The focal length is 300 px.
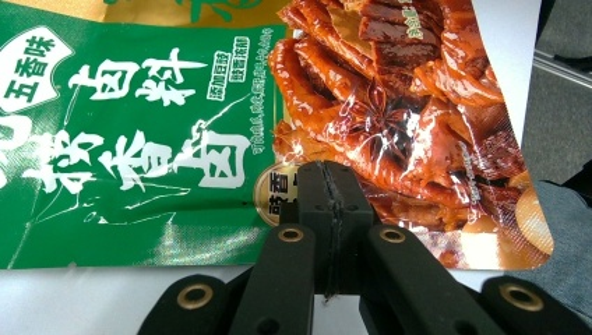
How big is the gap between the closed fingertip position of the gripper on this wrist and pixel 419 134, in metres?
0.045

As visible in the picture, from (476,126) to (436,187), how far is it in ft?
0.118

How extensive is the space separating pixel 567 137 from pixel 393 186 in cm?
120.8

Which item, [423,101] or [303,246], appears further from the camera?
[423,101]

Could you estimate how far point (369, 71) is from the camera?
0.423ft

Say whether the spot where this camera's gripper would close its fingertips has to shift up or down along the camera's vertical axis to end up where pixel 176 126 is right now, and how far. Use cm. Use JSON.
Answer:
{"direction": "up", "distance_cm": 2.3}

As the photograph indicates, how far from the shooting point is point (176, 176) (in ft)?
0.353

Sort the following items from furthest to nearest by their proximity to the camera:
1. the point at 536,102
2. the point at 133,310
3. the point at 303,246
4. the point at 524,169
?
1. the point at 536,102
2. the point at 524,169
3. the point at 133,310
4. the point at 303,246

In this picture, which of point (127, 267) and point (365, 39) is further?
point (365, 39)

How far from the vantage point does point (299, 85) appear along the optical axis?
124 mm

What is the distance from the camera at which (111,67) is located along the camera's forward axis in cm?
12.7

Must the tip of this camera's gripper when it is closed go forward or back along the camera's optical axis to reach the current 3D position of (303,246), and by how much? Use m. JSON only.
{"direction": "back", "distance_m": 0.047}

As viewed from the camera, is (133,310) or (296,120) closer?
(133,310)

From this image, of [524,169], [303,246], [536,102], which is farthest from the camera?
[536,102]

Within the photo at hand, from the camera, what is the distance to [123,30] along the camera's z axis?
0.449 feet

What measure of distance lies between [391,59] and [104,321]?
0.146 metres

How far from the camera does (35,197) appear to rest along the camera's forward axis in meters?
0.102

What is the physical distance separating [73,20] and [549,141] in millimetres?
1230

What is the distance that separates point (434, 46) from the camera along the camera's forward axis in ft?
0.461

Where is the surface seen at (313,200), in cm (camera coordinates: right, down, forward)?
(0.4, 0.8, 7.9)

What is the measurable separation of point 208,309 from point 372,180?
7.8cm

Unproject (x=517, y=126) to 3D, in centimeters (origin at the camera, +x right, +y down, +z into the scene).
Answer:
(10.3, -1.9, 14.1)

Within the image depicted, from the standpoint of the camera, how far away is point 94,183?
0.347ft

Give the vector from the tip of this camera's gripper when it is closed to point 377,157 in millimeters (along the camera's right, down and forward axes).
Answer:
(21, -12, 2)

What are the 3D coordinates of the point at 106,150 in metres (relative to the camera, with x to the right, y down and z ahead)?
(-0.069, -0.007, 0.110)

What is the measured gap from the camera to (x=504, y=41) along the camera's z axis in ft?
0.536

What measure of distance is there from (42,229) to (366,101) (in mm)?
124
